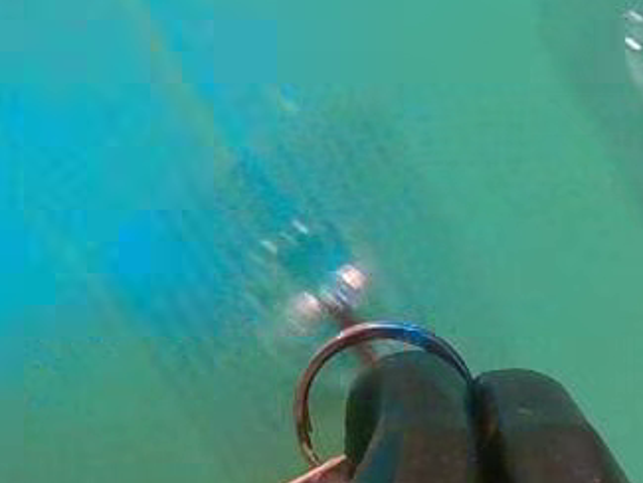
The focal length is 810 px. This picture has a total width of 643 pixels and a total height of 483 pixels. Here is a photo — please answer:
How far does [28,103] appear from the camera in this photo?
129mm

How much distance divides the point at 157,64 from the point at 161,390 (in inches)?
2.05

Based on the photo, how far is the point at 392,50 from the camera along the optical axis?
0.483ft

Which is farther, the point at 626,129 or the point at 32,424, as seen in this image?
the point at 626,129

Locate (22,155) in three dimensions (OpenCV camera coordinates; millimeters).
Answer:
(-45, -13, 128)

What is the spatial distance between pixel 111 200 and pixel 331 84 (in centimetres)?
4.2

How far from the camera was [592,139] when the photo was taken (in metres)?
0.157

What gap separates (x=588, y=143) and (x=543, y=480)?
4.06 inches

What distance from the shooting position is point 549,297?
151 mm

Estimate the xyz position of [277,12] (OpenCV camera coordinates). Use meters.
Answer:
(-0.007, -0.038, 0.141)

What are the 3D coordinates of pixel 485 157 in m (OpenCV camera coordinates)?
(0.031, -0.016, 0.150)

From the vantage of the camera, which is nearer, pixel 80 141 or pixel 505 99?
pixel 80 141

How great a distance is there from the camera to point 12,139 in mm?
128

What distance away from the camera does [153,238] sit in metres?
0.132

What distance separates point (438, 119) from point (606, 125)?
0.037 m

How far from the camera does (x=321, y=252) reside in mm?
140

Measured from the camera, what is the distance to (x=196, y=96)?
5.37 inches

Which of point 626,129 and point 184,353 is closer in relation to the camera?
point 184,353

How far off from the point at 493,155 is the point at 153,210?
2.46 inches

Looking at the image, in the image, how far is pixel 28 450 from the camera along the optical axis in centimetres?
12.5

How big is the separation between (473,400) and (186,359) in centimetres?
5.8
